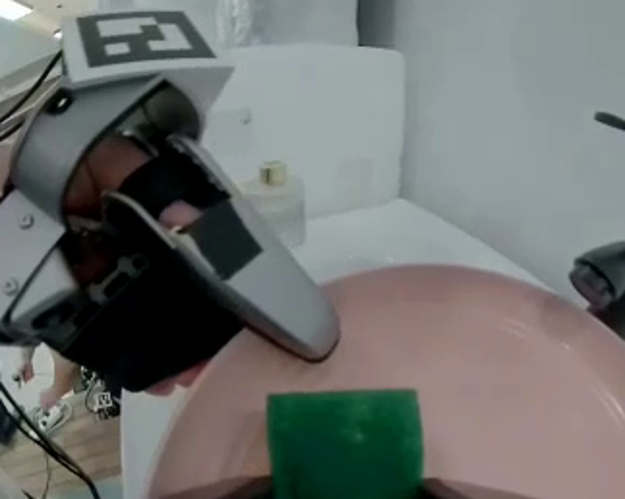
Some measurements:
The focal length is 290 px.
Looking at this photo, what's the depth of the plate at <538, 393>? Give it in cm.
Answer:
10.7cm
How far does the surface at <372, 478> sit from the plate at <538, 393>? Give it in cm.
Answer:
10.1cm
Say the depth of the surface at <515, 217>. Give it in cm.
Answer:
32.1cm
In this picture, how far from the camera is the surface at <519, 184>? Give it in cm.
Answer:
31.0cm
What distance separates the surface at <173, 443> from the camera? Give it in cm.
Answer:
8.6cm
